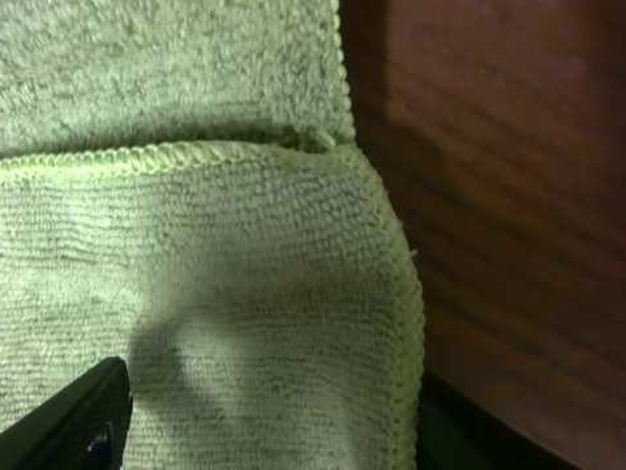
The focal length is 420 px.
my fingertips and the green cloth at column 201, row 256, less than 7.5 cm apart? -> Yes
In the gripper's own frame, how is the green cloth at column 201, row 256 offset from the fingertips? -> 1.1 cm left, 2.9 cm up, 0.8 cm forward
